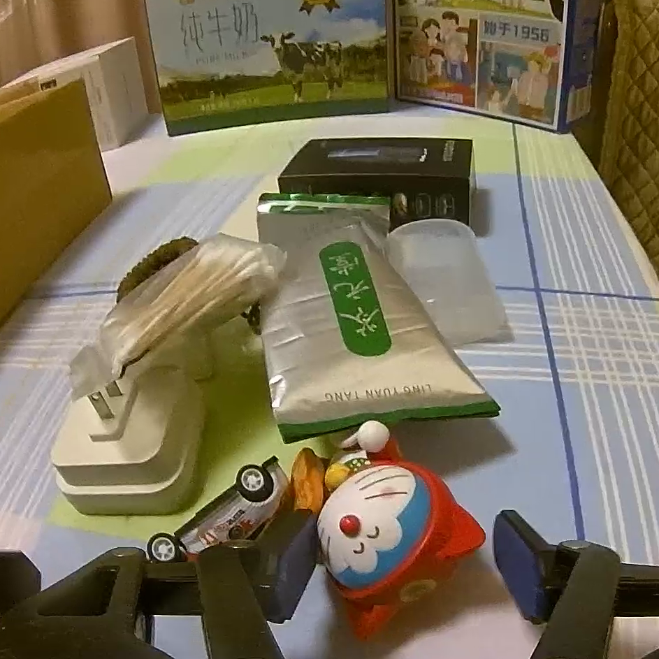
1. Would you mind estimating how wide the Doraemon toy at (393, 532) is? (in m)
It's about 0.037m across.
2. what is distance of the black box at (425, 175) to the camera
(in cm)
The depth is 30.7cm.
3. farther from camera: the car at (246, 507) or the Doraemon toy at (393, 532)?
I think the car.
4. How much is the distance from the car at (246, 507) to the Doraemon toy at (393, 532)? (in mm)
Straight line: 65mm.
